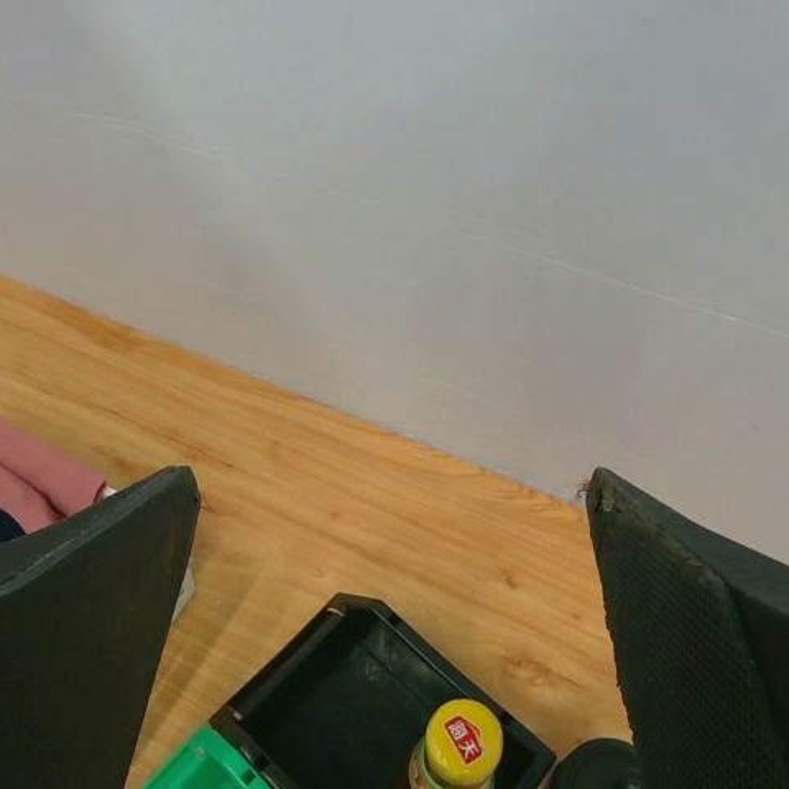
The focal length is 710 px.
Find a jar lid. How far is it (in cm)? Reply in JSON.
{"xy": [464, 727], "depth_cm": 30.4}
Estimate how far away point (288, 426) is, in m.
0.64
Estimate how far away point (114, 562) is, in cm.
11.1
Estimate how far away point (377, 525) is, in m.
0.58
